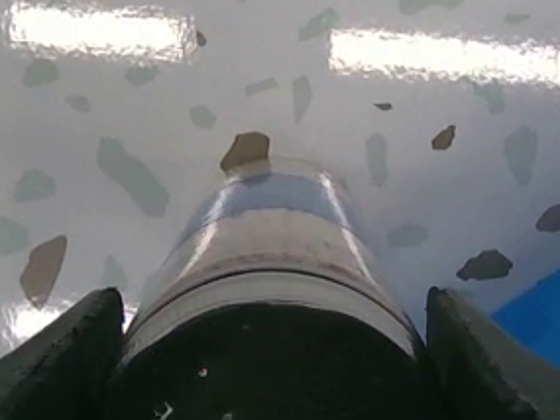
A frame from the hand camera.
[request] how much deeper in the frame is the spot at pixel (x=242, y=163) than the spot at pixel (x=128, y=405)
[reply] 14.7 centimeters.
[request] Between the spot at pixel (x=71, y=201) and the spot at pixel (x=283, y=291), which is nearer the lens?
[reply] The spot at pixel (x=283, y=291).
[request] the depth at the spot at pixel (x=266, y=316)?
[reply] 11.0 centimeters.
